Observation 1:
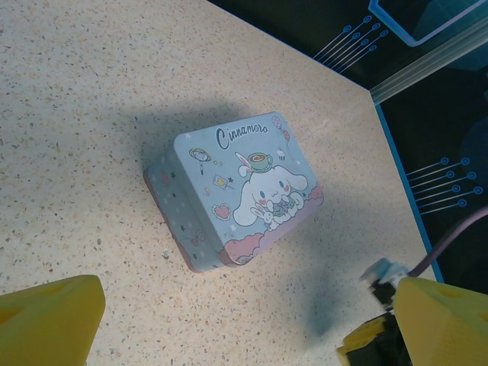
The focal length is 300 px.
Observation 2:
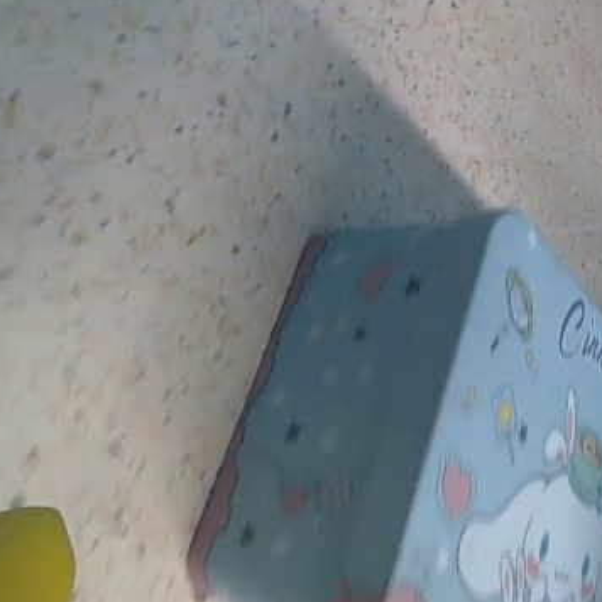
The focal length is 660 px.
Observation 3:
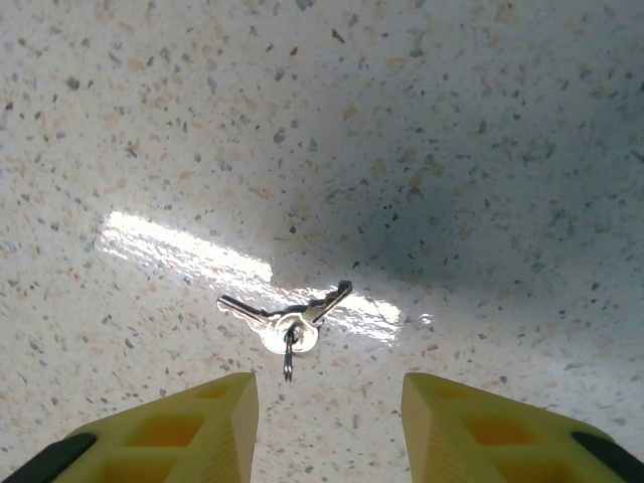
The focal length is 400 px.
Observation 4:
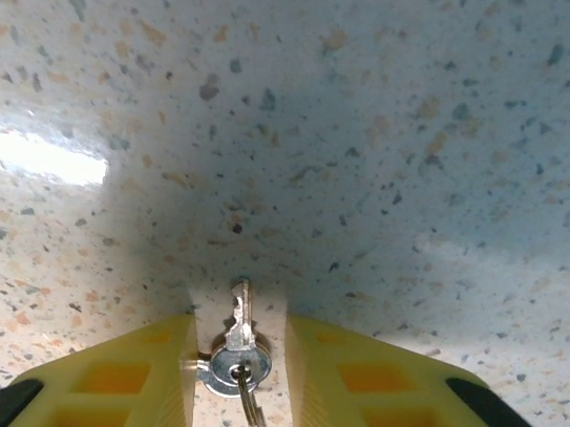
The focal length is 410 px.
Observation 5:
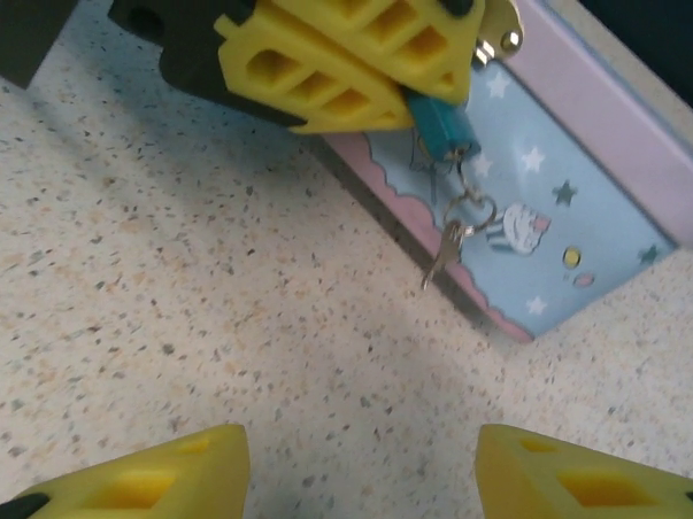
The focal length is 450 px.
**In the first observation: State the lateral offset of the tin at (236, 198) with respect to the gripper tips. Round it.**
1 cm to the left

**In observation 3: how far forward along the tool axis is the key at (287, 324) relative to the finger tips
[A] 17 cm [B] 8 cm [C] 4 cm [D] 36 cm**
C

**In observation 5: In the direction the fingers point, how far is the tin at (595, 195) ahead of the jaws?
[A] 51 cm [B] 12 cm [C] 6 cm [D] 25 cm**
C

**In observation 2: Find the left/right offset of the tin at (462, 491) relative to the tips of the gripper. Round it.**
2 cm to the right

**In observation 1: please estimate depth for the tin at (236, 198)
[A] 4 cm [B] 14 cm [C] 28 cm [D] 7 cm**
C

